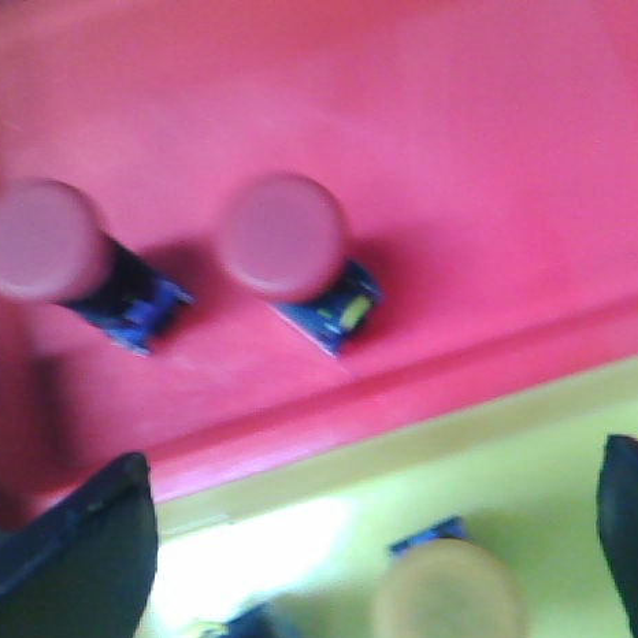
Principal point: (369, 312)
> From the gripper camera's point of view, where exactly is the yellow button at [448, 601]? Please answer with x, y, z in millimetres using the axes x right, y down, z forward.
[19, 71, 166]
